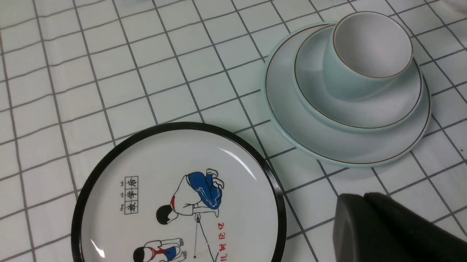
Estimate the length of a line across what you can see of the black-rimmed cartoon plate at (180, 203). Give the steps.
Real size ≈ 18.4 cm
Opposite edges: (80, 192), (281, 192)
Apparent size = 281 - 80 = 201 px
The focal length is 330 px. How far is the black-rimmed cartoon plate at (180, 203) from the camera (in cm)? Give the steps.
Distance = focal length * real size / apparent size = 330 * 18.4 / 201 = 30.2 cm
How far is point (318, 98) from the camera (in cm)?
35.1
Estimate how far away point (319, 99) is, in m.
0.351
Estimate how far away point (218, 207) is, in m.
0.315
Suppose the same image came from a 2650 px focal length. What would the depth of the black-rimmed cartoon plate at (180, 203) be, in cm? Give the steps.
Distance = focal length * real size / apparent size = 2650 * 18.4 / 201 = 242.6 cm
